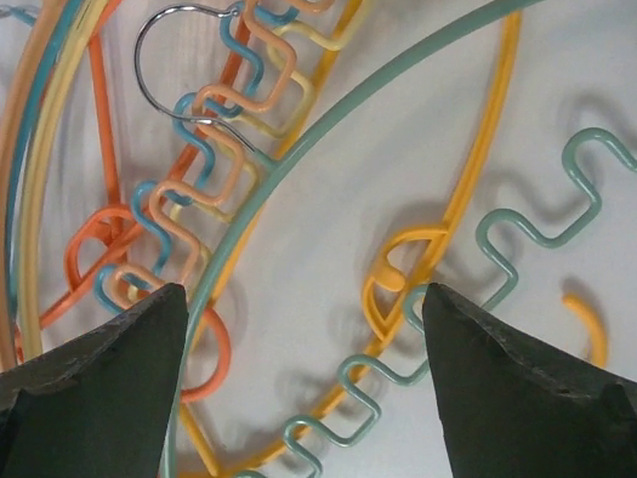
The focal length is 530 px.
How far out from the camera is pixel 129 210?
27.9 cm

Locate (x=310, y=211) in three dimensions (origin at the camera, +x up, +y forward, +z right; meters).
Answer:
(0.014, 0.266, -0.004)

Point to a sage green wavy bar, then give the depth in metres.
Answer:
[576,171], 0.229 metres

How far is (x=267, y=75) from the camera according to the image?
10.21 inches

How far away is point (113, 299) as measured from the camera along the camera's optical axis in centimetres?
27.1

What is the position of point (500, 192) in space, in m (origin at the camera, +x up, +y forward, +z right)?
(0.022, 0.241, 0.083)

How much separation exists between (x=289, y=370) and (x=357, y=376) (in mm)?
37

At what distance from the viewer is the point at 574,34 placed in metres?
0.223

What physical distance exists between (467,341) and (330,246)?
16.0cm

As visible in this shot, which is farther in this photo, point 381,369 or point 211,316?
point 211,316

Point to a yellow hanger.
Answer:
(482, 148)

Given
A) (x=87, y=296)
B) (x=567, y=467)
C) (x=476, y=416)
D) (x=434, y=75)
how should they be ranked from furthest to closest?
(x=87, y=296), (x=434, y=75), (x=476, y=416), (x=567, y=467)

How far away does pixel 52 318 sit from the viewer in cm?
30.1

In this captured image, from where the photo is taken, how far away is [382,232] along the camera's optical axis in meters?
0.257

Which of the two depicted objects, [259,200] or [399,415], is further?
[399,415]

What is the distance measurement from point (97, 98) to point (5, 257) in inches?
3.85

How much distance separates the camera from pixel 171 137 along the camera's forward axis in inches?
11.06

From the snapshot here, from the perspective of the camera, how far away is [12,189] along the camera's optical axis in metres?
0.272

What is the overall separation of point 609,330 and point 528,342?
16.4 cm
